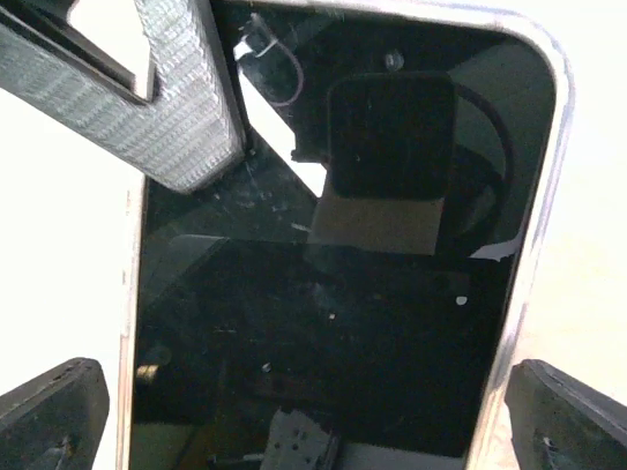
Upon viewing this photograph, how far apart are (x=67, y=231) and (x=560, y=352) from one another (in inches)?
14.42

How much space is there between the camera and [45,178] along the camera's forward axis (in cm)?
31.7

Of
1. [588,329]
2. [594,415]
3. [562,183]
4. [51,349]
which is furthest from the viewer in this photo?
[562,183]

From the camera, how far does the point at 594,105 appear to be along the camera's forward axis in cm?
44.9

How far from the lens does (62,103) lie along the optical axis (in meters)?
0.073

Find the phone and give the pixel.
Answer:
[326, 335]

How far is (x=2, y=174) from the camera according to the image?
0.313 m

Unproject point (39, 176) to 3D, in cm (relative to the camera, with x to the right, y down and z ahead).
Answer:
(-19.7, -4.2, 31.7)

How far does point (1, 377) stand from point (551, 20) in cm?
56.5

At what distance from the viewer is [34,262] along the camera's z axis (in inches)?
11.58

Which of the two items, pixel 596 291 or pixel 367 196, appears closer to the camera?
pixel 367 196

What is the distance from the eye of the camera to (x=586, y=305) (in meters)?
0.359

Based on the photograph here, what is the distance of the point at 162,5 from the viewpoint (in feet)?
0.224

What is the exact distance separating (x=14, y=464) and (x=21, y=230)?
0.282 meters

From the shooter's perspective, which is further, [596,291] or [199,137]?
[596,291]

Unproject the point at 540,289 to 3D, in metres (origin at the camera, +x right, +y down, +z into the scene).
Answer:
(0.178, 0.042, 0.358)

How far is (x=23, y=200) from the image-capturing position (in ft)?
1.013

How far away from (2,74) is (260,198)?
0.152 ft
